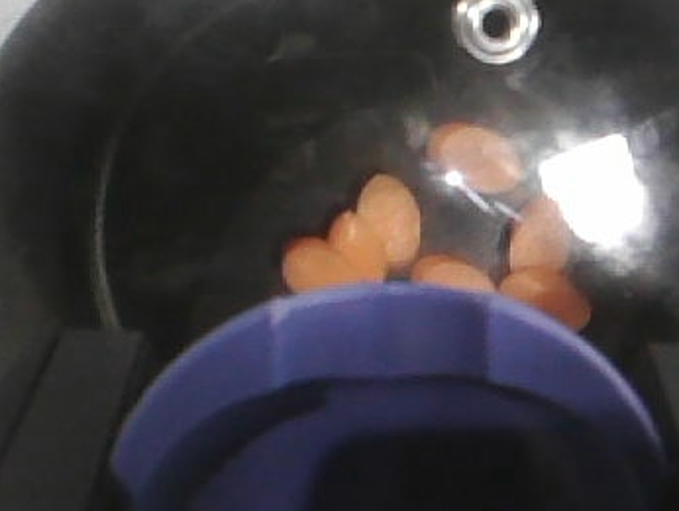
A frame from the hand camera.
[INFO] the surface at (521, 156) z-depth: 25.3 centimetres
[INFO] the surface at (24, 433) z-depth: 9.3 centimetres
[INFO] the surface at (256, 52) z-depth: 24.2 centimetres
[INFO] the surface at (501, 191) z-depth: 25.7 centimetres
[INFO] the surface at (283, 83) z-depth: 24.5 centimetres
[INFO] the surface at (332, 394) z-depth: 9.1 centimetres
